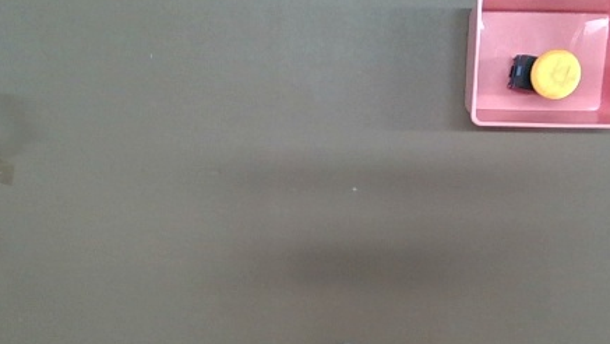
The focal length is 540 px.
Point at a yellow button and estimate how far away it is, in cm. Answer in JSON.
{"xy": [554, 69], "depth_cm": 42.7}
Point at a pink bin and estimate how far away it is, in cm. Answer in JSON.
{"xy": [605, 25], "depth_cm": 49.6}
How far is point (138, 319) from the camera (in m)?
0.57
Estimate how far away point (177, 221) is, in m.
0.54
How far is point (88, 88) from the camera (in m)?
0.52
